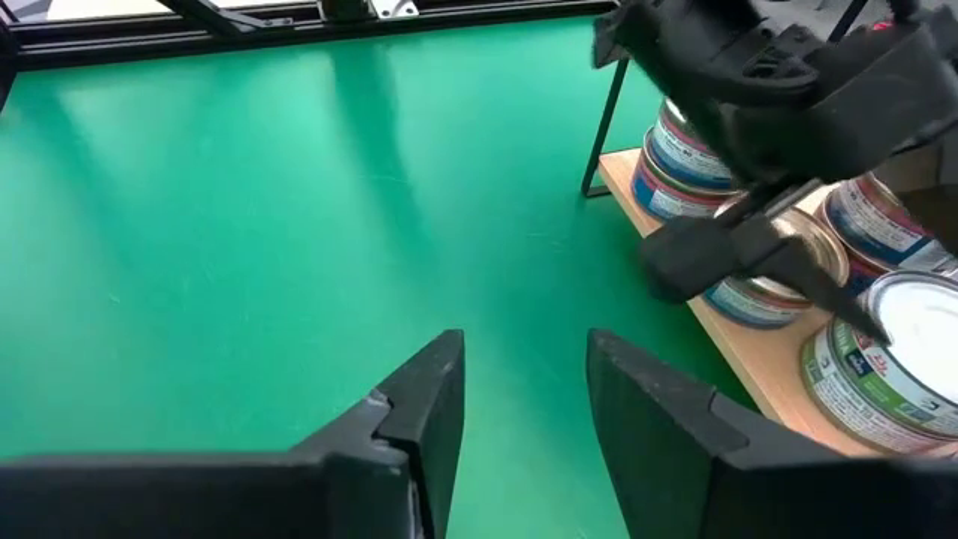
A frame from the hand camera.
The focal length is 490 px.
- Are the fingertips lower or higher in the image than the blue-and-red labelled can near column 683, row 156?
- lower
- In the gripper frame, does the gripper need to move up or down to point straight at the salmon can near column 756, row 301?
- down
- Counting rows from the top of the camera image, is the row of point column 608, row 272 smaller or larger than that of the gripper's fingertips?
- smaller
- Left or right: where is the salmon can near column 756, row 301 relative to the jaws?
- right
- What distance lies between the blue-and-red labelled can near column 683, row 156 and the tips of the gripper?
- 279 mm
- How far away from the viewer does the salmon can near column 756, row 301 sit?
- 305 mm
